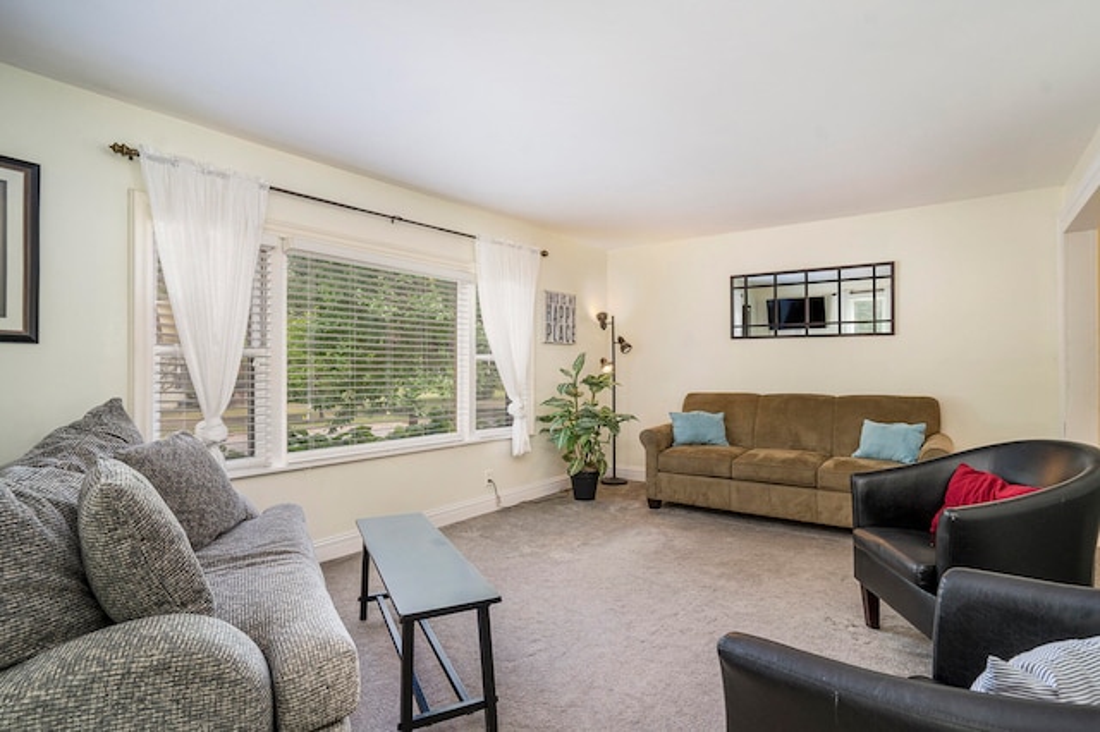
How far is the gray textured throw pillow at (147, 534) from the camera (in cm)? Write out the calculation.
Edges: (100, 458), (168, 614)
True size ≈ 36.3 cm
Size in the image = √((168 − 100)² + (614 − 458)²) = 170 px
Focal length ≈ 550 px
Distance from the camera = focal length × true size / size in the image = 550 × 36.3 / 170 = 117.4 cm
